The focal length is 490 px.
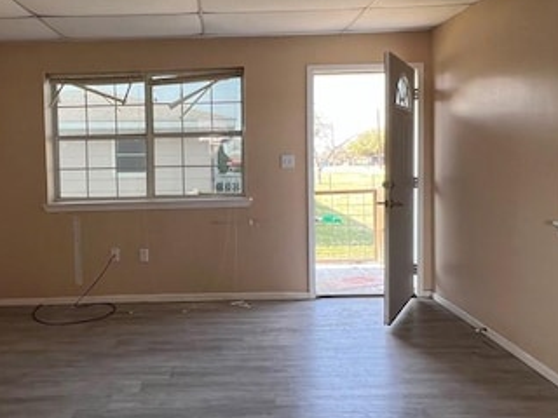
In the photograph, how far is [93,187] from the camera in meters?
4.17

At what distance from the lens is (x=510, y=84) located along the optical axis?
3.13 metres

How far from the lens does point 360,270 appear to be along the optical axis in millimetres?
5688

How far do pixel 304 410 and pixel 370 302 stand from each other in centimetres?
190

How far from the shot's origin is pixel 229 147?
4.23 m

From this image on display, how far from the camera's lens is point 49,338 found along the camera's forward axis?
331 cm

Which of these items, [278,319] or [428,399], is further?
[278,319]

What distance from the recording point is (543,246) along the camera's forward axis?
9.62ft

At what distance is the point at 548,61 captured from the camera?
2781 millimetres

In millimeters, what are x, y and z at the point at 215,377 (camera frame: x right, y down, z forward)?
(-381, 943, 2816)

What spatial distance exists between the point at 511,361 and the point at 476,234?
87cm

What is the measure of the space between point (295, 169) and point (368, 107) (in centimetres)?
230

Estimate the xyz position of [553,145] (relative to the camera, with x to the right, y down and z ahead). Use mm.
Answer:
(1432, -354, 2782)

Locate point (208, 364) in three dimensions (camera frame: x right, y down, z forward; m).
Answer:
(-0.44, 0.92, 2.97)

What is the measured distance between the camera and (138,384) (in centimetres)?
270

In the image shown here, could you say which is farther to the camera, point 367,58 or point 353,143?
point 353,143

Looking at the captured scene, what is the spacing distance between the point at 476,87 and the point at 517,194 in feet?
2.78

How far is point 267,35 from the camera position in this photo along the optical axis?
13.1 feet

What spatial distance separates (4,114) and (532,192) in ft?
12.8

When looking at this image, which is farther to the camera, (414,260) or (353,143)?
(353,143)

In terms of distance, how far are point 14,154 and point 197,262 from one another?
5.98 feet

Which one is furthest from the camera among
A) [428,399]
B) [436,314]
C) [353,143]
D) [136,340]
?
[353,143]

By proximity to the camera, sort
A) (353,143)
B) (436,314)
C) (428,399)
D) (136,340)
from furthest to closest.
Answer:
(353,143), (436,314), (136,340), (428,399)
